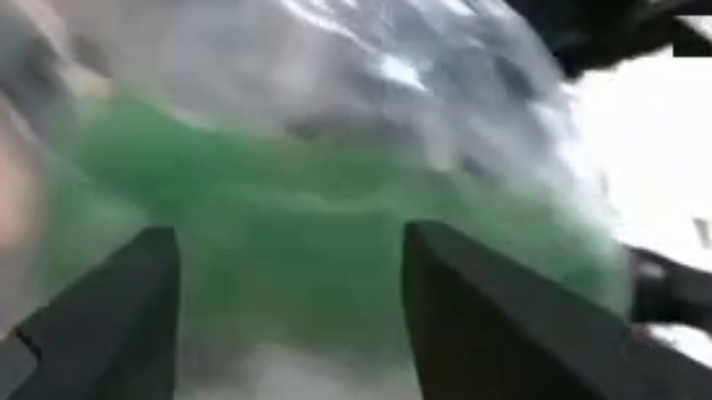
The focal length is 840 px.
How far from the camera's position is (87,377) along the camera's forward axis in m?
0.064

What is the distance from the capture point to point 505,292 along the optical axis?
87 mm

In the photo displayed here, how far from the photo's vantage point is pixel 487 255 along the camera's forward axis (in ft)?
0.318

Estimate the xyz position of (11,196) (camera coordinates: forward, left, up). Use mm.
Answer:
(626, 268, 2)

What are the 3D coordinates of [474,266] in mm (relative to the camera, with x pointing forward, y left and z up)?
(94, -12, -7)

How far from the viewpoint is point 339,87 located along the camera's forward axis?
16.4cm

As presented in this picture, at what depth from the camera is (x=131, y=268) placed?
87 mm

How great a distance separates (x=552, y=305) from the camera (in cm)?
8.4

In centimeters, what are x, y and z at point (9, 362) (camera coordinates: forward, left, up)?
(6.6, 2.8, -1.3)

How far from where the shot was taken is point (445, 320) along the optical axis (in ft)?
0.307

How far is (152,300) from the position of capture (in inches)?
3.21

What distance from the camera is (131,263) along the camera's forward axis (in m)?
0.088
